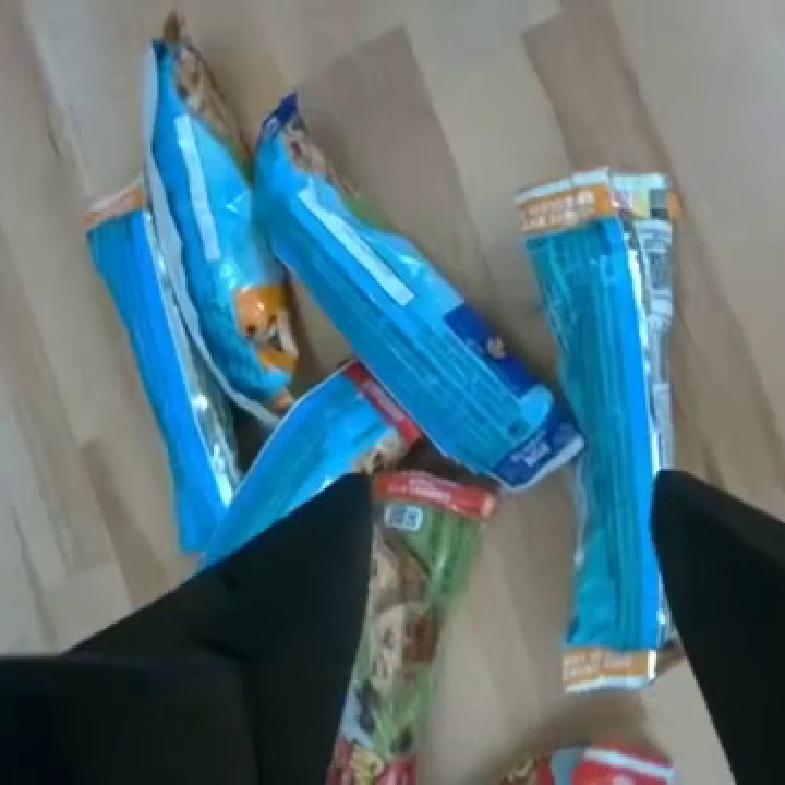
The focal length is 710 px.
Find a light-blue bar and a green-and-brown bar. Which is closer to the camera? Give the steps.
Light-blue bar: at (607, 437), depth ≈ 17.7 cm
Green-and-brown bar: at (417, 587), depth ≈ 20.8 cm
Depths: 17.7 < 20.8
Answer: light-blue bar
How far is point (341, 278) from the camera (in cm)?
20.0
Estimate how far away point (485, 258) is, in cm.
20.8
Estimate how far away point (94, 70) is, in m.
0.249
